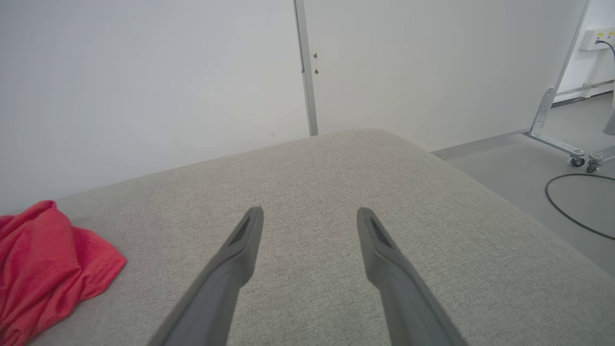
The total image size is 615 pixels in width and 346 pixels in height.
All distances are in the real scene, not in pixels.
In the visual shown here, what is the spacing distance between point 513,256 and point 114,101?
0.682 m

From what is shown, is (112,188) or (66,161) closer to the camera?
(112,188)

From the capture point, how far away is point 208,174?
1.191 ft

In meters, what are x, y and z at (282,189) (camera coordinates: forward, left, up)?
(0.308, 0.032, -0.021)

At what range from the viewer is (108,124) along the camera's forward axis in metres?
0.502

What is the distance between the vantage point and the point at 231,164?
1.263 ft

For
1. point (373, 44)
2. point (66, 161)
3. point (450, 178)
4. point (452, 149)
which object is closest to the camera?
point (450, 178)

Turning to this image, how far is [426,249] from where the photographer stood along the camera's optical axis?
0.213 metres

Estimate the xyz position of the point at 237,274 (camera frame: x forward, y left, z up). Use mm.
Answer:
(80, 24, -34)

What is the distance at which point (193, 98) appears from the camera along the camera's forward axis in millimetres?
529

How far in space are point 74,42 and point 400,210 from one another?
2.039ft

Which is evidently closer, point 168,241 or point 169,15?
point 168,241

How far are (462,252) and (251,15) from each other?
0.541m

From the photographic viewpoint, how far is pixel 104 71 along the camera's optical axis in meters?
0.453

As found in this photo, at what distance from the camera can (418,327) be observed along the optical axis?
0.061m

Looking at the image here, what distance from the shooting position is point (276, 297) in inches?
7.41

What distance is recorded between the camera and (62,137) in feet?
1.590

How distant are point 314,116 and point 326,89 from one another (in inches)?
3.21

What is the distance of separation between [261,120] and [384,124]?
40.8cm

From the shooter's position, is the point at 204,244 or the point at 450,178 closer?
the point at 204,244

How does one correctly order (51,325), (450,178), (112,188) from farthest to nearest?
(112,188)
(450,178)
(51,325)

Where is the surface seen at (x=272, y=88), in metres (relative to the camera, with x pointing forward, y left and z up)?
(0.567, 0.083, 0.202)

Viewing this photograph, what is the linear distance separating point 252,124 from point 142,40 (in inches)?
10.64
